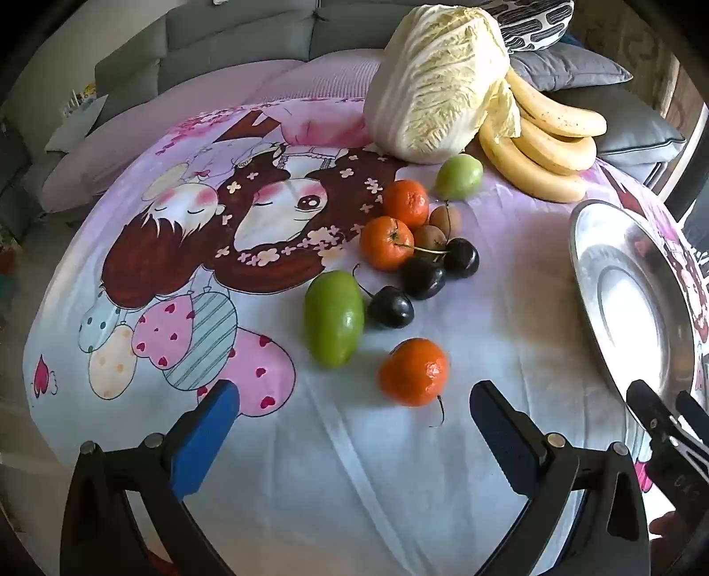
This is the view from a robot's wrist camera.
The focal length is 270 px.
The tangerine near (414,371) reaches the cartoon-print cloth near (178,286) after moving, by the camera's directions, 17.1 centimeters to the left, 4.7 centimeters up and 5.9 centimeters forward.
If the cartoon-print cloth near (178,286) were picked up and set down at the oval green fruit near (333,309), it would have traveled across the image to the right.
